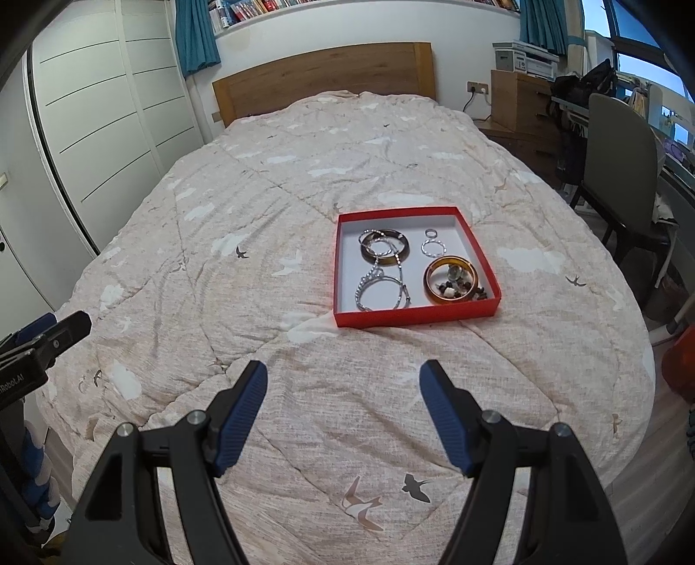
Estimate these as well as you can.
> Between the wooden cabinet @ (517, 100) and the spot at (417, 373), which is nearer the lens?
spot at (417, 373)
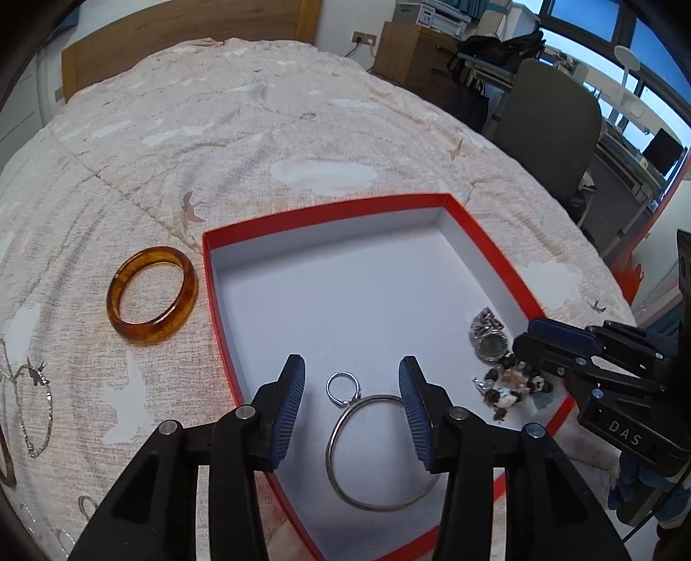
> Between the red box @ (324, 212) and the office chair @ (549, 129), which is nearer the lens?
red box
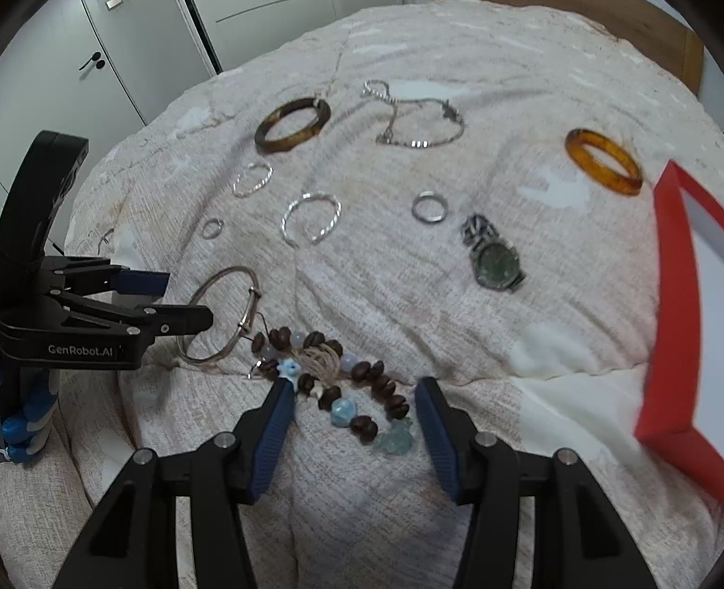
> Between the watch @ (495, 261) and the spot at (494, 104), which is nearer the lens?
watch @ (495, 261)
